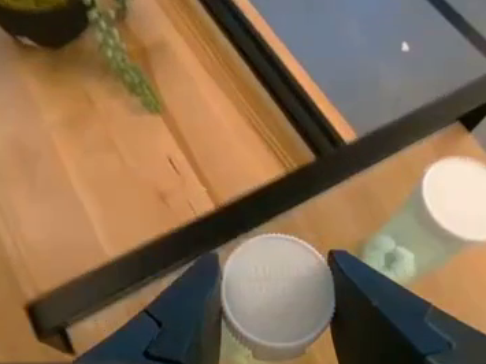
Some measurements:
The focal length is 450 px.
The standing white-capped bottle located at (466, 204) is at a depth of 12.4 cm.
In this image, the depth of the white-capped teal bottle located at (277, 294) is roughly 9.5 cm.
The range from the camera to the spot at (100, 172) is 35.3 cm.
